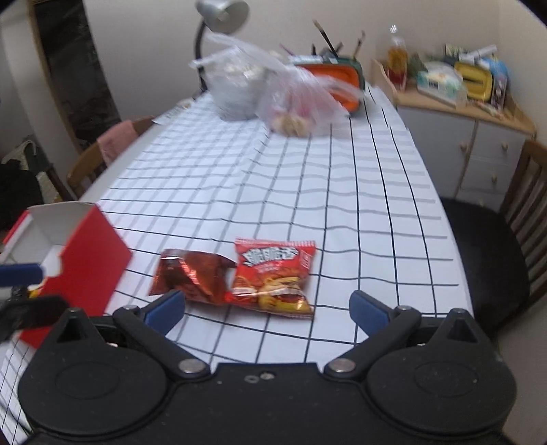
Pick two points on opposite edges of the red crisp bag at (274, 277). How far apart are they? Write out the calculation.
Actual size ≈ 7.5 cm
Edges: (235, 276), (305, 279)
Size in pixels = √((305 − 235)² + (279 − 276)²) = 70 px
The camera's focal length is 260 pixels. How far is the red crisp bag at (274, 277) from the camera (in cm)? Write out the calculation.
Depth = focal length × actual size ÷ size in pixels = 260 × 7.5 ÷ 70 = 27.9 cm
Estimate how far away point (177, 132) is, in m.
0.676
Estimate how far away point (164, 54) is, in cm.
85.1
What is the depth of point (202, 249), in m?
0.347
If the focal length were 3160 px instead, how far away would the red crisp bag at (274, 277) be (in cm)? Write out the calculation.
Depth = focal length × actual size ÷ size in pixels = 3160 × 7.5 ÷ 70 = 338.6 cm
